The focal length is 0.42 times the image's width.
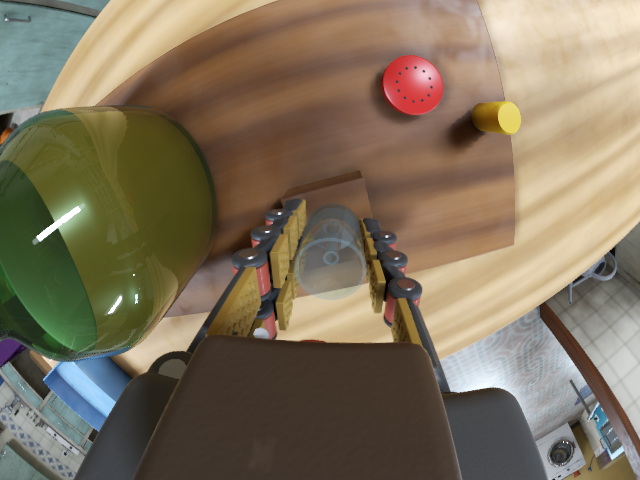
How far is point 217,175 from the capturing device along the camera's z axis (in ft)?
0.699

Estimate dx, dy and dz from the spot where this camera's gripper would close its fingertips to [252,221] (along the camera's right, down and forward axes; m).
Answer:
(-0.066, -0.018, 0.060)

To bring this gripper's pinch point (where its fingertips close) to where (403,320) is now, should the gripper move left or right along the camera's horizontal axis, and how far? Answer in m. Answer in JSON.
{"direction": "right", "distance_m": 0.022}

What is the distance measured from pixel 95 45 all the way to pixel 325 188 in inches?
12.00

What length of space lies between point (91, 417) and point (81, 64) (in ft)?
3.188

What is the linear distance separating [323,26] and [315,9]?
17mm

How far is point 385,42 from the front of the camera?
0.527 ft

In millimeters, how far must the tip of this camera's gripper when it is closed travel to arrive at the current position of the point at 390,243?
38

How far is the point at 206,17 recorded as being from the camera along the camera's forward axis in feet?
0.536

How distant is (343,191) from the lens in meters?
0.183

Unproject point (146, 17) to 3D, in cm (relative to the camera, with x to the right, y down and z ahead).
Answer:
(-16.7, -21.4, 15.8)

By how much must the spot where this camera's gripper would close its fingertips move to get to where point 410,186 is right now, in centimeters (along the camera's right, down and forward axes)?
(6.6, -4.5, 3.8)

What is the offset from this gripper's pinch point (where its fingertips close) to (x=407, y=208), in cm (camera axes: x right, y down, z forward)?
(6.5, -2.8, 4.6)

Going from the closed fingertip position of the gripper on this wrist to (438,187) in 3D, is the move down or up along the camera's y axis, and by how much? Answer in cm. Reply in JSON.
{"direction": "up", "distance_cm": 4.5}

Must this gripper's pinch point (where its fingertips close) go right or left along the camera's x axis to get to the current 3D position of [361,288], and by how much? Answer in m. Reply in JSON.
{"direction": "right", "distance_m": 0.034}

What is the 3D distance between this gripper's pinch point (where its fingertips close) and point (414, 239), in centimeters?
9.4

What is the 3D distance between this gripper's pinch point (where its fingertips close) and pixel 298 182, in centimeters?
6.9

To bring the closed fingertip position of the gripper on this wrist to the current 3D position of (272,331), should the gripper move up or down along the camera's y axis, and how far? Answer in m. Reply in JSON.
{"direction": "down", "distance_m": 0.041}

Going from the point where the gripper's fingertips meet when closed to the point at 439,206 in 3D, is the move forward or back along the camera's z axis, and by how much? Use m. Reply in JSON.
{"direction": "forward", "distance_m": 0.043}

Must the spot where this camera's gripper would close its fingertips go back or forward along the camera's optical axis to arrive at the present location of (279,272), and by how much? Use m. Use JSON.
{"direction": "back", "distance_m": 0.056}
